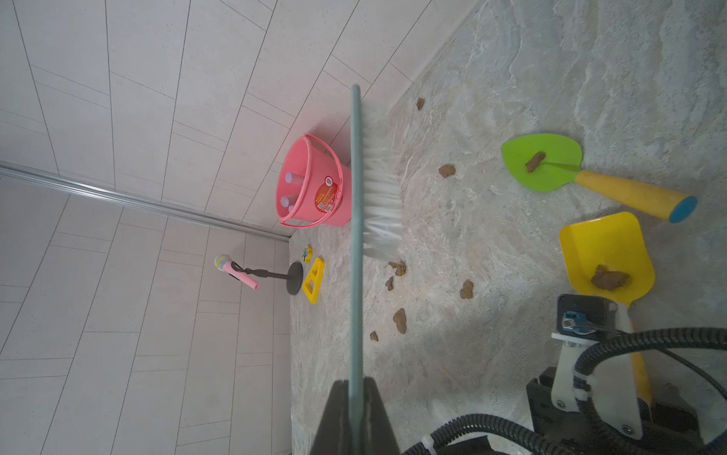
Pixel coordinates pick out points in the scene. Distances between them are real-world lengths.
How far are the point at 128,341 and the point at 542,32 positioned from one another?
3.604 ft

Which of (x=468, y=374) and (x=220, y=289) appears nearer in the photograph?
(x=468, y=374)

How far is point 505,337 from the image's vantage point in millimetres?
364

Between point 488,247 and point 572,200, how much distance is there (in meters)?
0.116

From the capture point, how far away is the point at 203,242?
89.7 centimetres

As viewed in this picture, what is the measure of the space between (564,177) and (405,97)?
408 mm

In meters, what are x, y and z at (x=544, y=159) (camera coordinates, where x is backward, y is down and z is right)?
(-0.374, -0.086, 0.248)

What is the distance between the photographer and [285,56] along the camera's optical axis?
0.574 m

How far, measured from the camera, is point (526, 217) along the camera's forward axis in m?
0.378

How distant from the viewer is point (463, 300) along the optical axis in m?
0.424

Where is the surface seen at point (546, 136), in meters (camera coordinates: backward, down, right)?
(-0.378, -0.116, 0.252)

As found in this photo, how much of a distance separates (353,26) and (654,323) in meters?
0.640

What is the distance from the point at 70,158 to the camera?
67.1 cm

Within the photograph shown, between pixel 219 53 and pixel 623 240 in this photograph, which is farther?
pixel 219 53

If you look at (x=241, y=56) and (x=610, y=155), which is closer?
(x=610, y=155)

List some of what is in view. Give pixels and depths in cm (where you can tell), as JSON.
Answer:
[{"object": "green trowel", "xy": [626, 192], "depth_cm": 28.9}, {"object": "brush", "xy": [354, 236]}]

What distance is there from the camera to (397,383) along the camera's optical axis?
0.488 metres

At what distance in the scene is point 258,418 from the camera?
0.756 m
